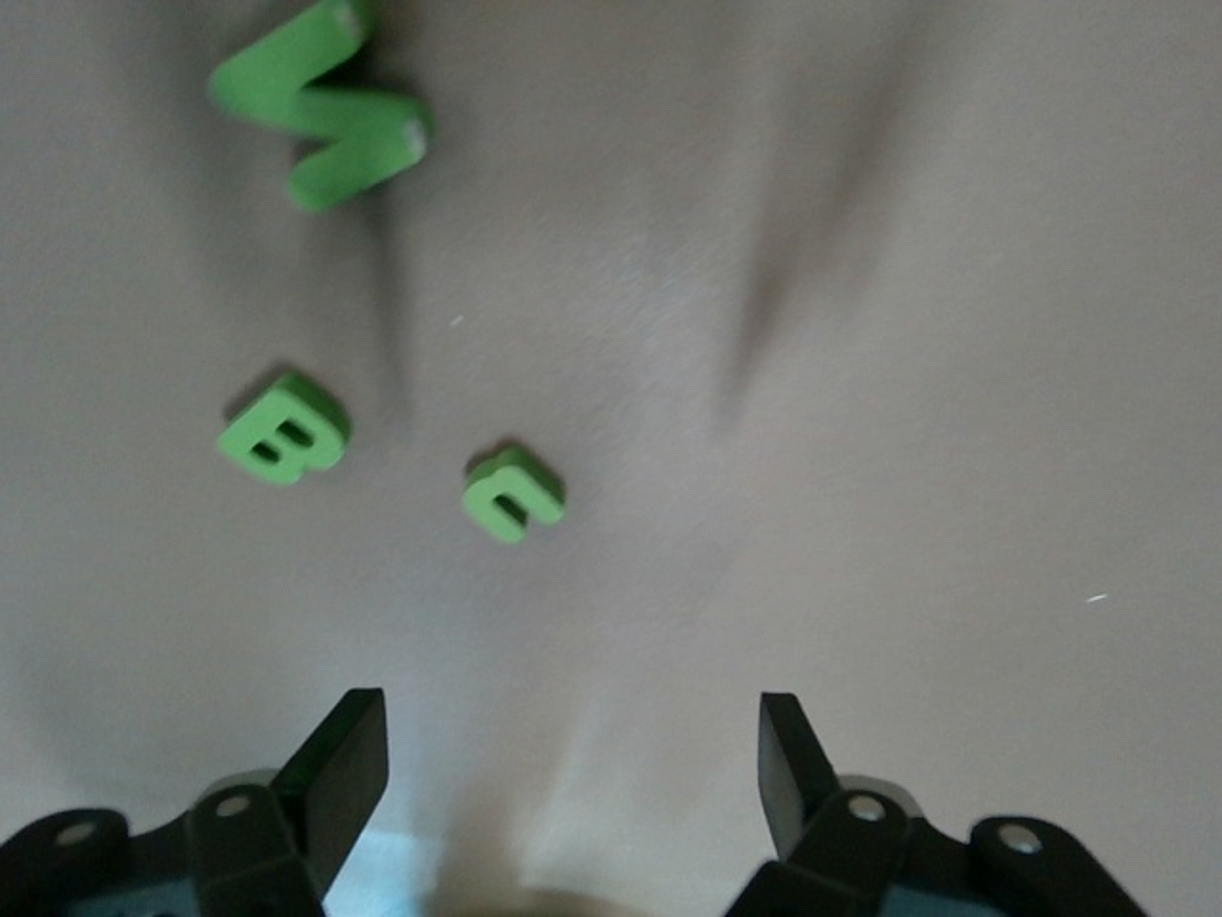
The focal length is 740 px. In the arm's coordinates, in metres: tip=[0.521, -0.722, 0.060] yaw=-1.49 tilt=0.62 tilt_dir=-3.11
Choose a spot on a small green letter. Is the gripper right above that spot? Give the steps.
Small green letter: at (291, 430)
Going straight down, the gripper lands at: (587, 525)
Gap right in the image ≈ -0.074 m
Gap up in the image ≈ 0.039 m
Image right, in the arm's axes = (cos(yaw), sin(yaw)) = (cos(-1.49), sin(-1.49)) = (0.081, -0.997)
Image up, in the arm's axes = (-sin(yaw), cos(yaw)) = (0.997, 0.081)
Move = gap right × image right + gap up × image up = -0.074 × (0.081, -0.997) + 0.039 × (0.997, 0.081) = (0.033, 0.077) m
Target = tip + move = (0.521, -0.722) + (0.033, 0.077) = (0.554, -0.645) m
Length of the move = √(0.033² + 0.077²) = 0.084 m
Lined up (within 0.02 m)? 0.084 ≥ 0.02, so no
